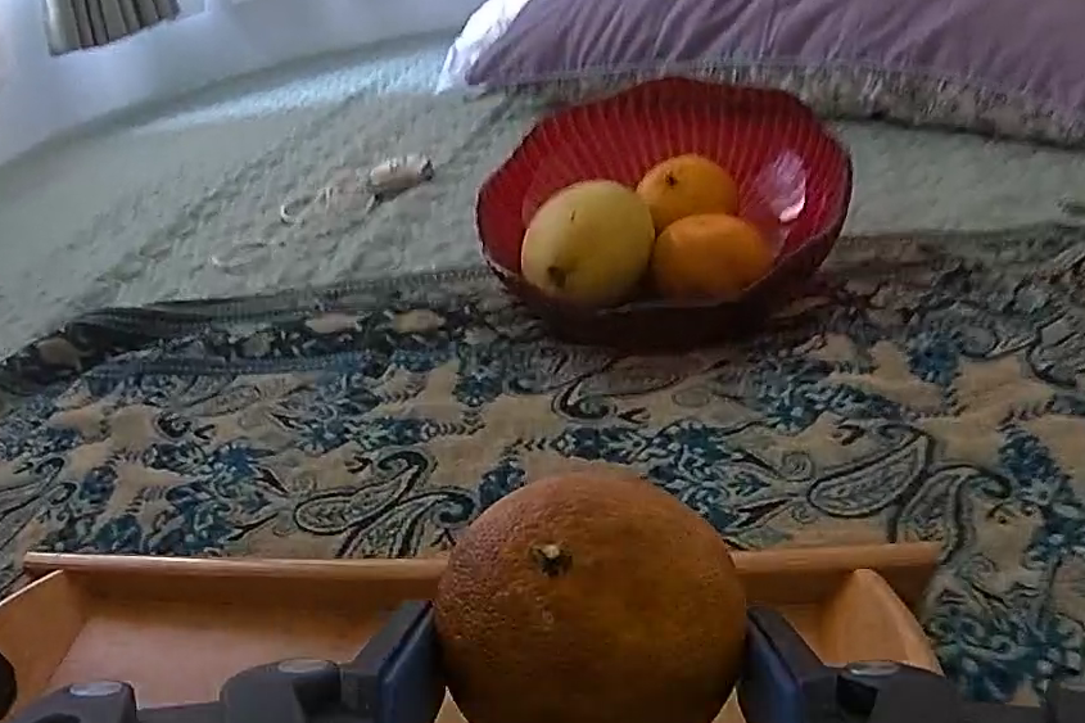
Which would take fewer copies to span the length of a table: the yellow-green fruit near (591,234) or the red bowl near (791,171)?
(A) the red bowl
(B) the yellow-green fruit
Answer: (A) the red bowl
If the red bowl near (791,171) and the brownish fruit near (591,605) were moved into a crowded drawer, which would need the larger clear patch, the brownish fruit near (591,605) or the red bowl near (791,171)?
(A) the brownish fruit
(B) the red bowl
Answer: (B) the red bowl
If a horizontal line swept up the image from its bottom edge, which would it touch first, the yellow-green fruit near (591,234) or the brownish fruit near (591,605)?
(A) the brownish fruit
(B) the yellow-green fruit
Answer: (A) the brownish fruit
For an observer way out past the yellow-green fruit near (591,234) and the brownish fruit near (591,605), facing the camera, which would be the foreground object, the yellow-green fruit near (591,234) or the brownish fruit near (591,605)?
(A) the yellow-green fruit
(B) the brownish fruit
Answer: (A) the yellow-green fruit
